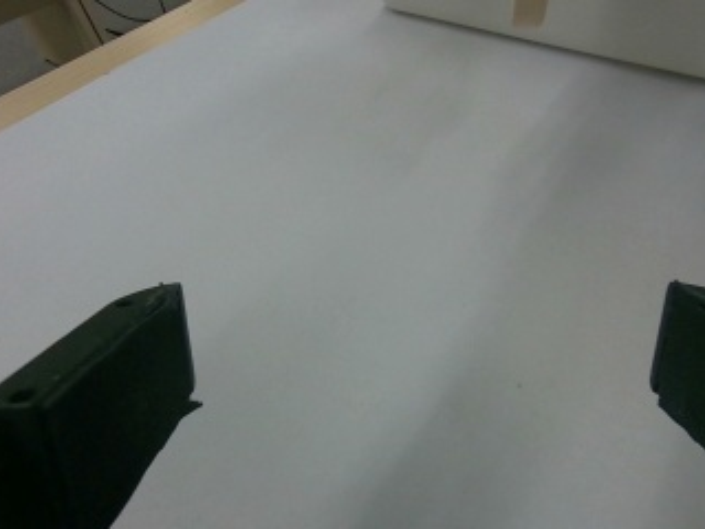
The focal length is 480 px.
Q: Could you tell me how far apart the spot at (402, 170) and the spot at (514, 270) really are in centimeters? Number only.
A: 8.8
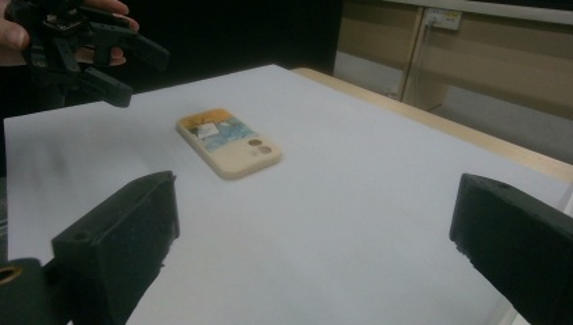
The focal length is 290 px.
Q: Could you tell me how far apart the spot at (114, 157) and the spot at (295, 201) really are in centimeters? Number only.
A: 23.5
